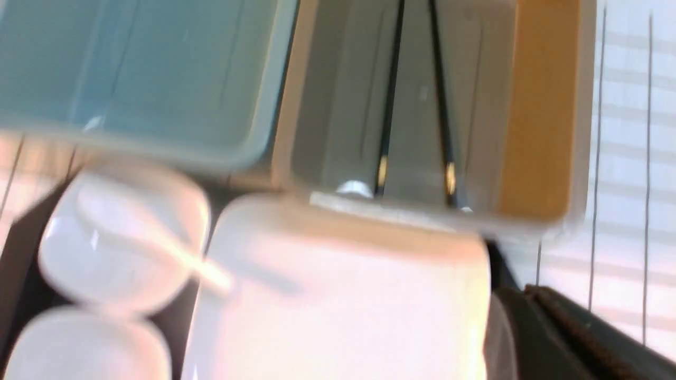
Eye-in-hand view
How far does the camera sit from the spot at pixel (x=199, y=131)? Roughly 435 millimeters.
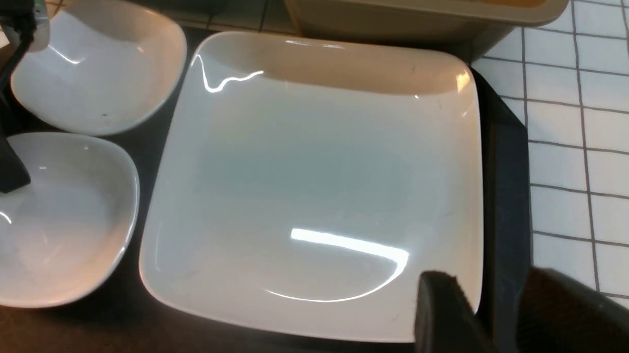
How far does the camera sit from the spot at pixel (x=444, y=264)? Roughly 339 millimeters.
